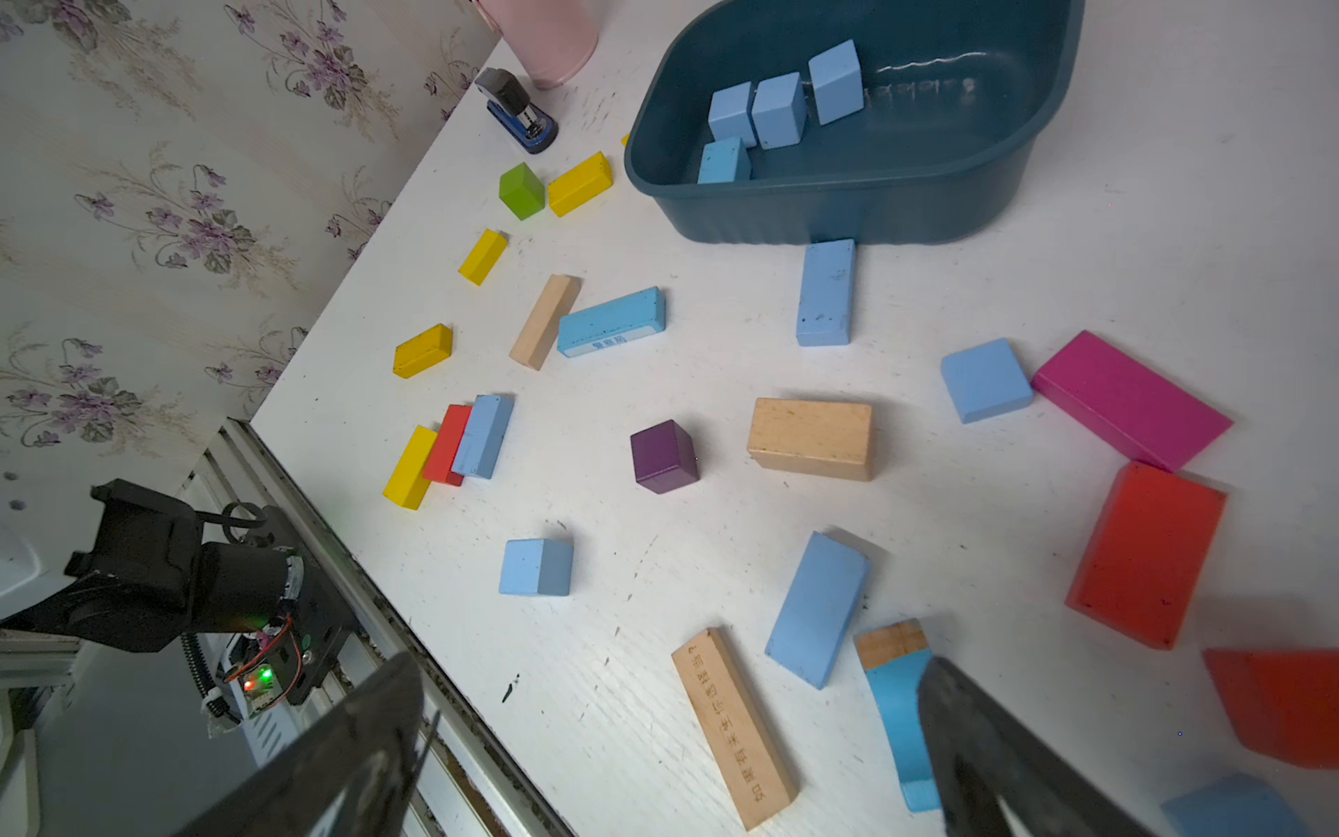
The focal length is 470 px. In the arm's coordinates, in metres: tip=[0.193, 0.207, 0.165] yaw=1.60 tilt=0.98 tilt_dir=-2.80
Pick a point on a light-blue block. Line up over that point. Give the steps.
Light-blue block: pixel (806, 632)
Where the gripper would land: (808, 668)
Error right in the image ≈ 0.000 m
Error up in the image ≈ 0.014 m
Image right, in the arm's axes = (cos(yaw), sin(yaw)) = (cos(1.60), sin(1.60)) = (-0.029, 1.000)
Image up, in the arm's axes = (-sin(yaw), cos(yaw)) = (-1.000, -0.029)
Move = error right × image right + error up × image up = 0.000 × (-0.029, 1.000) + 0.014 × (-1.000, -0.029) = (-0.014, 0.000) m
Target = tip + move = (0.193, 0.207) + (-0.014, 0.000) = (0.179, 0.207) m
Length of the move = √((-0.014)² + 0.000²) = 0.014 m
Lined up to begin with (within 0.02 m)? 0.014 < 0.02, so yes
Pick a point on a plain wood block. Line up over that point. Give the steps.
Plain wood block: pixel (755, 774)
Where the gripper would land: (808, 668)
Error right in the image ≈ -0.028 m
Error up in the image ≈ -0.040 m
Image right, in the arm's axes = (cos(yaw), sin(yaw)) = (cos(1.60), sin(1.60)) = (-0.029, 1.000)
Image up, in the arm's axes = (-sin(yaw), cos(yaw)) = (-1.000, -0.029)
Move = error right × image right + error up × image up = -0.028 × (-0.029, 1.000) + (-0.040) × (-1.000, -0.029) = (0.041, -0.027) m
Target = tip + move = (0.193, 0.207) + (0.041, -0.027) = (0.234, 0.180) m
Length of the move = √(0.041² + (-0.027)²) = 0.049 m
Lined up to begin with (within 0.02 m)? 0.049 ≥ 0.02, so no
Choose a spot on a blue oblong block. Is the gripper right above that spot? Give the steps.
Blue oblong block: pixel (630, 318)
Where the gripper would land: (808, 668)
Error right in the image ≈ -0.101 m
Error up in the image ≈ 0.210 m
Image right, in the arm's axes = (cos(yaw), sin(yaw)) = (cos(1.60), sin(1.60)) = (-0.029, 1.000)
Image up, in the arm's axes = (-sin(yaw), cos(yaw)) = (-1.000, -0.029)
Move = error right × image right + error up × image up = -0.101 × (-0.029, 1.000) + 0.210 × (-1.000, -0.029) = (-0.207, -0.107) m
Target = tip + move = (0.193, 0.207) + (-0.207, -0.107) = (-0.014, 0.100) m
Length of the move = √((-0.207)² + (-0.107)²) = 0.233 m
Lined up (within 0.02 m)? 0.233 ≥ 0.02, so no
